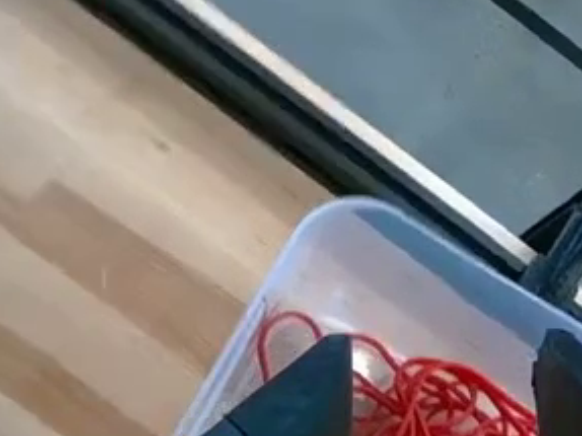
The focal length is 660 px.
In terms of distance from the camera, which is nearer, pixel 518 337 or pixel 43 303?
pixel 43 303

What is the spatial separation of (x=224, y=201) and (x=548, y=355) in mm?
201

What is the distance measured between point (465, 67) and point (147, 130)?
137.1 centimetres

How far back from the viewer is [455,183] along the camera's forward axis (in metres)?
1.38

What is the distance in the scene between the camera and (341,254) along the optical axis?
0.925 feet

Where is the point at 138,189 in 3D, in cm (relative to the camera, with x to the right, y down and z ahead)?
(-5.9, -1.1, 27.4)

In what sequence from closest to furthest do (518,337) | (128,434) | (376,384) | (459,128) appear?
(128,434)
(376,384)
(518,337)
(459,128)

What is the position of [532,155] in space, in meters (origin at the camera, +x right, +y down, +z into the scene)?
(0.557, -0.146, 1.467)

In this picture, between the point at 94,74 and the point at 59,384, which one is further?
the point at 94,74

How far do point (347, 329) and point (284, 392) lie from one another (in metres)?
0.19

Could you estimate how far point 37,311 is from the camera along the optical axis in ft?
0.81

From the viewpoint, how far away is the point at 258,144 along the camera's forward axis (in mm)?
295

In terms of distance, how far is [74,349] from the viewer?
0.24 m

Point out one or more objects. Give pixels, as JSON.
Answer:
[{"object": "clear plastic tub", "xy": [335, 258]}]

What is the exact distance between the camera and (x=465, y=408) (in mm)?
248

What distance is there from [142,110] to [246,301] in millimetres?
93

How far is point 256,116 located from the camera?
29.1cm

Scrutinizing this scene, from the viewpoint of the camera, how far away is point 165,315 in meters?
0.26
